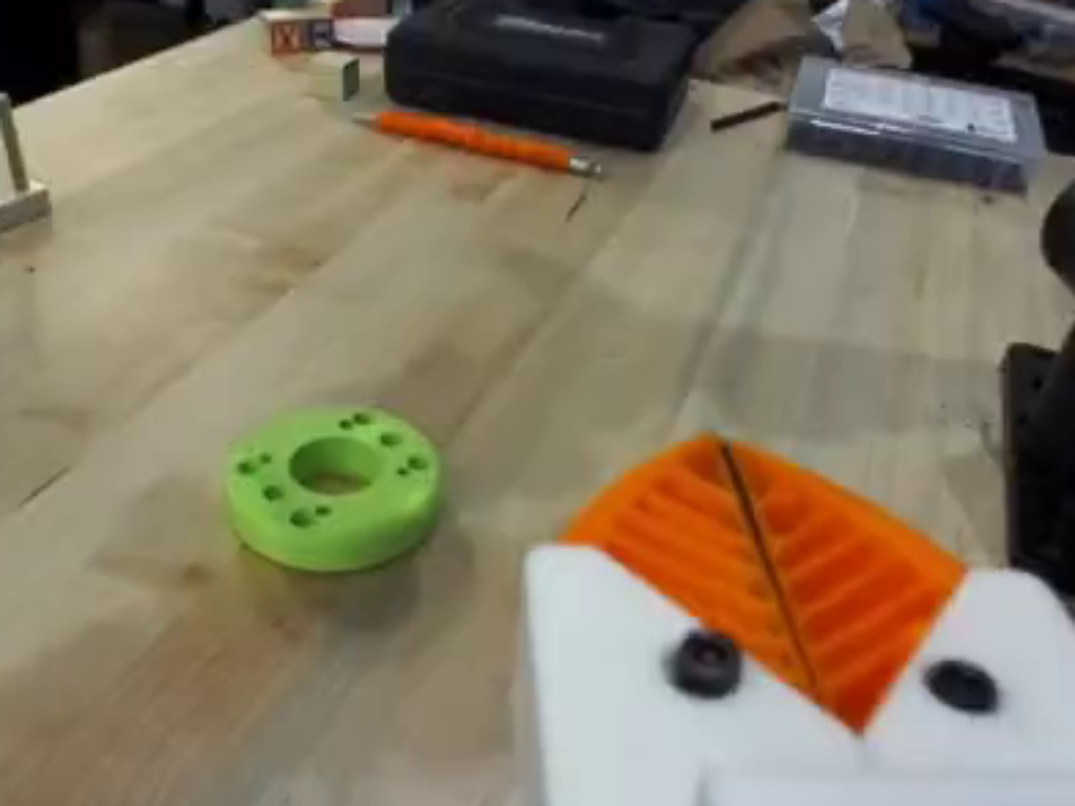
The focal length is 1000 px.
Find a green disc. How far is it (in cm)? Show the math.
Location: (335, 467)
Edges: (226, 489), (440, 489)
Span in the image = 440 - 226 = 214 px
Physical span ~ 8.5 cm
Depth = focal length * physical span / span in the image = 1000 * 8.5 / 214 = 39.7 cm
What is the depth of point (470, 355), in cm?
52.4
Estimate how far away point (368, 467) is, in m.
0.42
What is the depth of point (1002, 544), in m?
0.43
